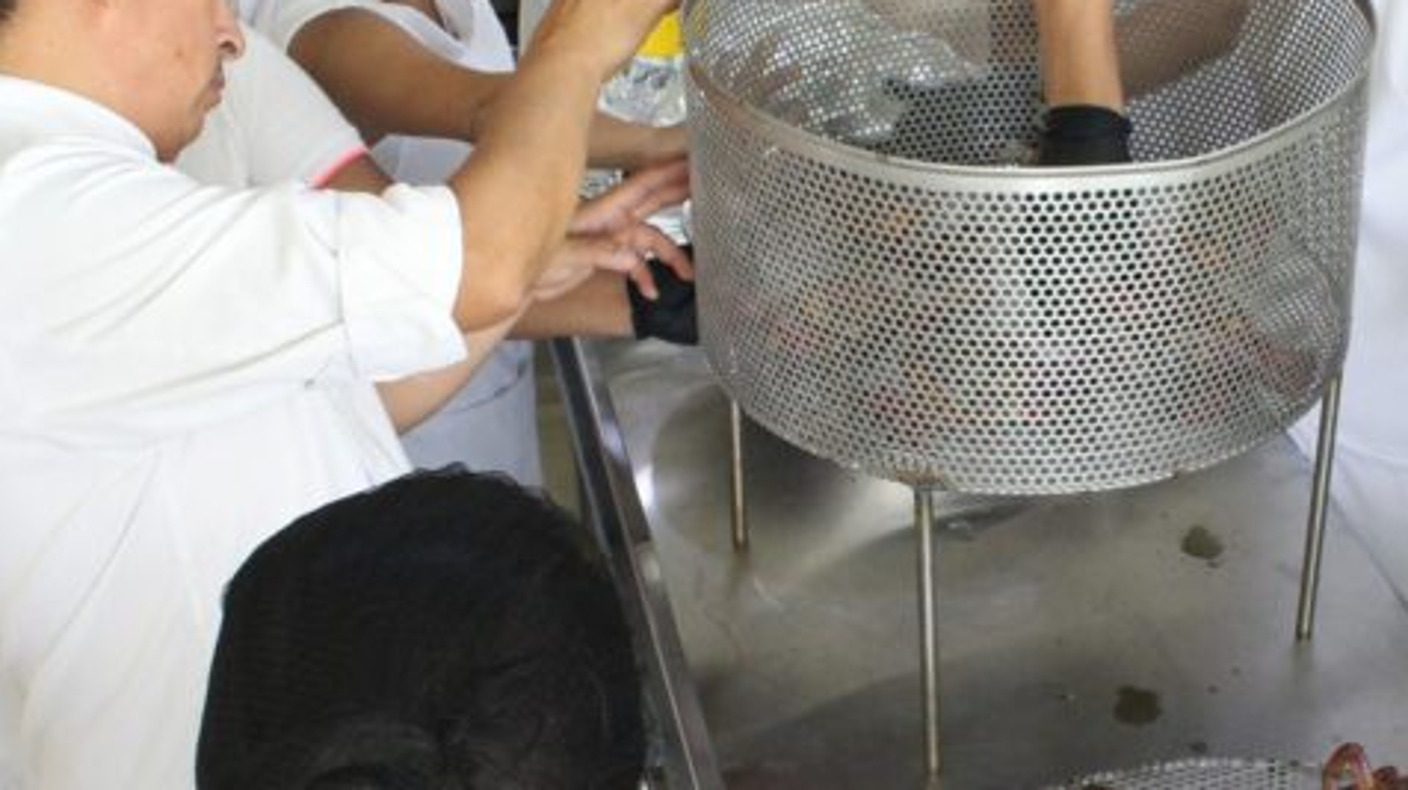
[INFO] the stainless steel steamer basket observed depth (m): 1.82
